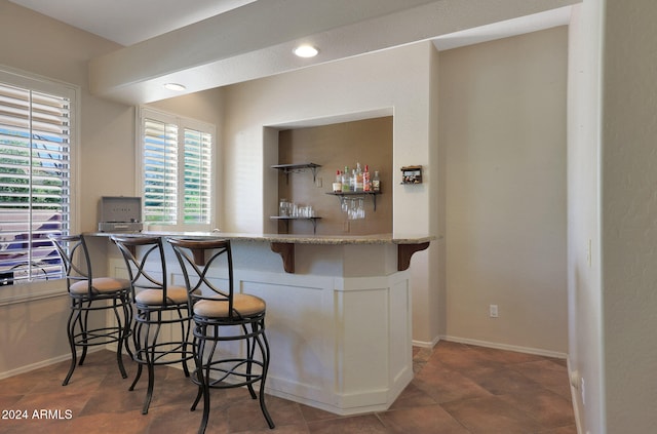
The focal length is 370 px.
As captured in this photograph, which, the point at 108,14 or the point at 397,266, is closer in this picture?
the point at 397,266

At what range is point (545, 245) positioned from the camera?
3408 millimetres

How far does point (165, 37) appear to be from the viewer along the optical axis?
3016mm

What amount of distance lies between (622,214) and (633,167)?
162 millimetres

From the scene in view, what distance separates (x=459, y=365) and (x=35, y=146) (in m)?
4.00

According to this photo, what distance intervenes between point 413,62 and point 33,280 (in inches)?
154

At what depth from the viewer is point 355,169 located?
429cm

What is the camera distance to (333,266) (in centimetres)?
238

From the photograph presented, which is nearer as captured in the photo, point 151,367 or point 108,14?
point 151,367

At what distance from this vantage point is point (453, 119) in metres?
3.79

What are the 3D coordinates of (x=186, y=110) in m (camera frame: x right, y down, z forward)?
(-1.70, -1.27, 4.40)

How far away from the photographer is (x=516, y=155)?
138 inches

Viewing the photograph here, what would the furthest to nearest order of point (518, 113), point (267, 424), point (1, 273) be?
point (518, 113) > point (1, 273) > point (267, 424)

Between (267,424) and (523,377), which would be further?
(523,377)

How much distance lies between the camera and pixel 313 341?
245 cm

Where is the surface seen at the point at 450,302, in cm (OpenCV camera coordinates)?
(127, 89, 384)

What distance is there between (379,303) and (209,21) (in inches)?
94.5

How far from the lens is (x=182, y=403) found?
244 centimetres

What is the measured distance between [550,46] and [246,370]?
12.4 feet

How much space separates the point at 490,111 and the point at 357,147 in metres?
1.44

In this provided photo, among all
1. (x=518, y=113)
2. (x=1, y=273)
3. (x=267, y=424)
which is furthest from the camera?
(x=518, y=113)

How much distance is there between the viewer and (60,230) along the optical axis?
3215mm

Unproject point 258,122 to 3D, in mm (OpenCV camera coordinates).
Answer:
(-894, -1201, 4688)
